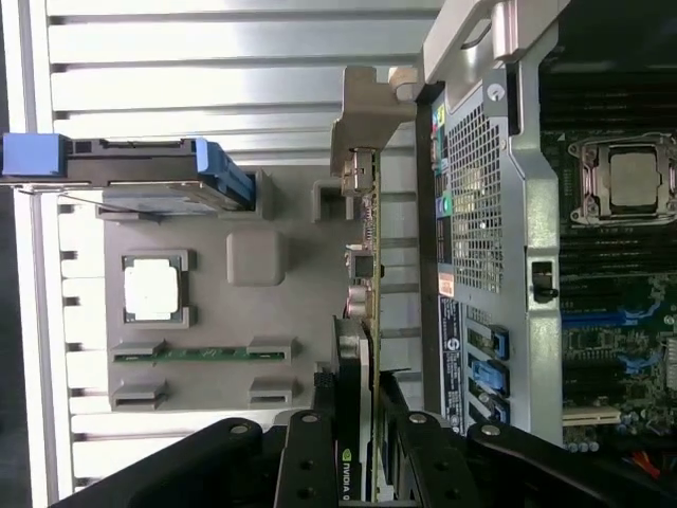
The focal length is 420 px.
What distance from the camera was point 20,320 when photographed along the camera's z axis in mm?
377

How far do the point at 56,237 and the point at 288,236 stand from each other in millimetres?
203

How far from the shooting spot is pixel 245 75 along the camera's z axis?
36.1cm

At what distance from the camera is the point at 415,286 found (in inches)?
14.53

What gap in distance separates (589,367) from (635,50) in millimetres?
255

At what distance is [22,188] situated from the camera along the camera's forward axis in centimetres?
21.4

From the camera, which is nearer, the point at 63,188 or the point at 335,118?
the point at 63,188

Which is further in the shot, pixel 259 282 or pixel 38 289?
pixel 38 289

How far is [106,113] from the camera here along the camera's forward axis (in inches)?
14.19

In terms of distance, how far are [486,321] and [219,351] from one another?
0.214 m

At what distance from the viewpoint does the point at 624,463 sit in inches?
13.27

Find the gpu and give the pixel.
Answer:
(363,243)

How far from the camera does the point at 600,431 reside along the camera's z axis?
0.353 metres

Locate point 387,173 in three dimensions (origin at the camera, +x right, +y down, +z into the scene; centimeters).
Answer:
(4.4, -7.5, 36.6)

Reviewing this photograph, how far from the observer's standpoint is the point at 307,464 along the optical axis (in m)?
0.086

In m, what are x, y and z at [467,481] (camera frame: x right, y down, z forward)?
(0.024, 0.042, 0.078)

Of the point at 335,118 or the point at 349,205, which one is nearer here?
the point at 349,205

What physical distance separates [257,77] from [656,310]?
0.399 metres
